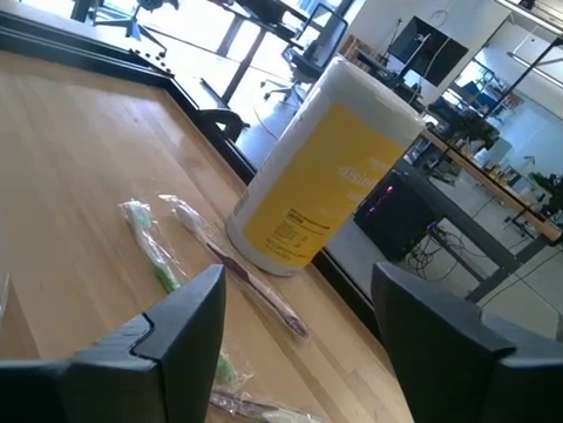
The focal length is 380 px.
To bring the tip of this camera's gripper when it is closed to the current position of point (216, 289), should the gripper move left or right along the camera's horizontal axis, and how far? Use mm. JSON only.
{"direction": "left", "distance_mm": 22}

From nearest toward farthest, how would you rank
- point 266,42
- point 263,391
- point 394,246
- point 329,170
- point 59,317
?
point 59,317 < point 263,391 < point 329,170 < point 394,246 < point 266,42

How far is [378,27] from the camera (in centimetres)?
463.5

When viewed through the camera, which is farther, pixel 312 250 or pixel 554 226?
pixel 554 226

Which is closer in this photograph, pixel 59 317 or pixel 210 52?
pixel 59 317

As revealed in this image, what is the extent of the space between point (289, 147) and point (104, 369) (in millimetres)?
337

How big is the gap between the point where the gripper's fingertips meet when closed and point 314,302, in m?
0.32

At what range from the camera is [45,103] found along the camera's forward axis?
16.25 inches

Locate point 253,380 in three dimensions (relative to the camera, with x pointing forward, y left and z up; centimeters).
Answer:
(29.0, 2.1, -12.9)

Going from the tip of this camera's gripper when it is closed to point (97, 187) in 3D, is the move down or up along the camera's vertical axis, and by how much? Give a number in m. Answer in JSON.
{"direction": "up", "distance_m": 0.042}

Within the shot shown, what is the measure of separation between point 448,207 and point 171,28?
2.76 m

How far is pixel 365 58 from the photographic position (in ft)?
11.28

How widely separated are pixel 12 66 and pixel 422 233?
9.029 ft

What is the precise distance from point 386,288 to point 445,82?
3646 millimetres

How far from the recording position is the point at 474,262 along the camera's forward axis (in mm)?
3007

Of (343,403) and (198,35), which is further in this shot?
(198,35)

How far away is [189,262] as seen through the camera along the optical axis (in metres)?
0.35

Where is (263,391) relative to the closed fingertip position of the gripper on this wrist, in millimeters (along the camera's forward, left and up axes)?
(178, 21, -118)

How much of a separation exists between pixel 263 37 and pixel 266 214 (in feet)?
10.43

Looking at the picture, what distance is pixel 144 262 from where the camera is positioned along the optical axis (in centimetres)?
32.1

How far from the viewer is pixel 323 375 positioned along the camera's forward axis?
0.34 metres

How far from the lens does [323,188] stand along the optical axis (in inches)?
14.37

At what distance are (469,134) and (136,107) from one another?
10.401 feet

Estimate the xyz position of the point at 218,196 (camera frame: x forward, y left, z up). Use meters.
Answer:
(0.473, 0.078, 0.018)

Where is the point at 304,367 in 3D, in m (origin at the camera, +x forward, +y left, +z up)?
(0.333, -0.020, -0.136)

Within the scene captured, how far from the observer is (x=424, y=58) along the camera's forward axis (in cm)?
318.5

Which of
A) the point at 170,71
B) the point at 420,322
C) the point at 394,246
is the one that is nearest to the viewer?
the point at 420,322
